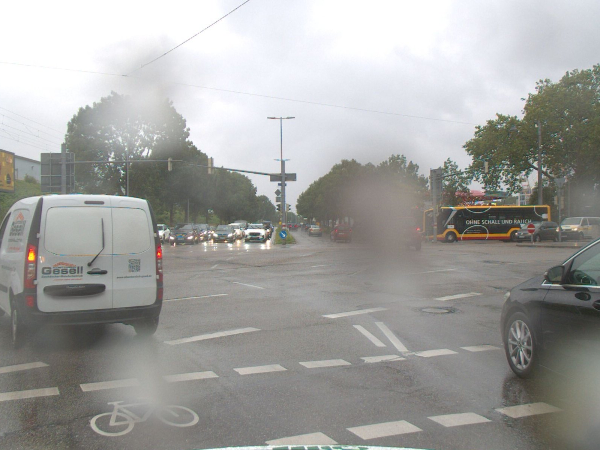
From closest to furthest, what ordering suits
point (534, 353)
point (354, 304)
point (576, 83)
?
point (534, 353), point (354, 304), point (576, 83)

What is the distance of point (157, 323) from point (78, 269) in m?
1.12

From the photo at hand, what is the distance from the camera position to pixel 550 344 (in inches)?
227

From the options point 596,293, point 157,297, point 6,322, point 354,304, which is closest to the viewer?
point 596,293

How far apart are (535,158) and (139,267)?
74.3 meters

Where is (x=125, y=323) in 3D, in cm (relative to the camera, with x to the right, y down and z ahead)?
(-198, 107, 686)

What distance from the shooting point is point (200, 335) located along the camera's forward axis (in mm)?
8036

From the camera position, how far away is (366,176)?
7001 cm

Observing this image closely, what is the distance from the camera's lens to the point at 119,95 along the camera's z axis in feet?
182

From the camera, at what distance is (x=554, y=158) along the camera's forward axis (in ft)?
214

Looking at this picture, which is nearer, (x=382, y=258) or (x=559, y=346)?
(x=559, y=346)

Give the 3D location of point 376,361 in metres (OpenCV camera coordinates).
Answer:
(0.85, 1.45, 6.76)

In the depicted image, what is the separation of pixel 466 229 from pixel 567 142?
80.0 feet

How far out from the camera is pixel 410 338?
8.01m

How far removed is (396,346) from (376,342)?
0.96ft

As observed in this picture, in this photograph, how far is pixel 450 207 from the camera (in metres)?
56.1

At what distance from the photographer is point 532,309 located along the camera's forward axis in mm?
5964

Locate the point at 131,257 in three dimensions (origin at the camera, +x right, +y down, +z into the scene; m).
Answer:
(-1.96, 0.37, 7.03)

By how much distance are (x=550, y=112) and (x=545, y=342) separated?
63774 mm

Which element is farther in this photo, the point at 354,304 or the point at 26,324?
the point at 354,304

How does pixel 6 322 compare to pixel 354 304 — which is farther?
pixel 354 304

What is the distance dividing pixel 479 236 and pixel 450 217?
10.2 feet

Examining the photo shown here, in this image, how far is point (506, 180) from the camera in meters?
65.0
